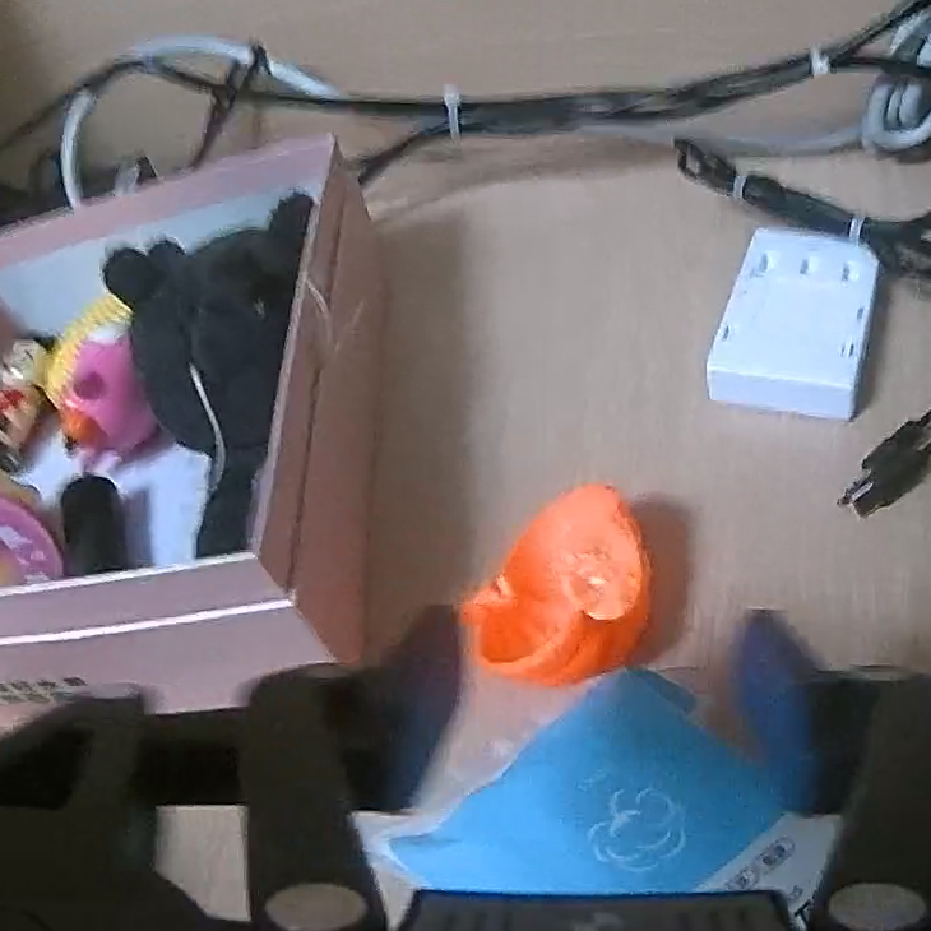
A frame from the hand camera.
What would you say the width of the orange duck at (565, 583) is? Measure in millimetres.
Around 52 mm across.
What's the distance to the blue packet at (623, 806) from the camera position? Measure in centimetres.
Estimated at 17.4 cm.
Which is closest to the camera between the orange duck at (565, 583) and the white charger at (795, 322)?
The orange duck, I think.
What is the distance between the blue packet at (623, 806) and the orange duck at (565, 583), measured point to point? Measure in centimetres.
I'd say 7.1 cm.
